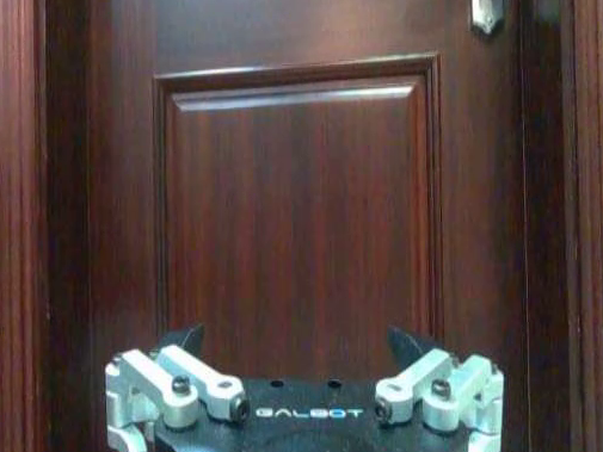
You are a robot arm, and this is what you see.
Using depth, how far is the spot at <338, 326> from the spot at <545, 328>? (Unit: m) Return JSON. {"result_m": 0.278}
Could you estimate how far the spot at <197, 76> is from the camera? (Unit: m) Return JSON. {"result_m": 0.617}
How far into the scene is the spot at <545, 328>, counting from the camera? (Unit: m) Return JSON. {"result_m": 0.536}
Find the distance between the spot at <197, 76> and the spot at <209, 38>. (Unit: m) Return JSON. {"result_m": 0.051}
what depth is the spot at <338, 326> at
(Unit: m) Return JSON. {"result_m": 0.613}
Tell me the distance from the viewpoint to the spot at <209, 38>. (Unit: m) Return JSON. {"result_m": 0.616}
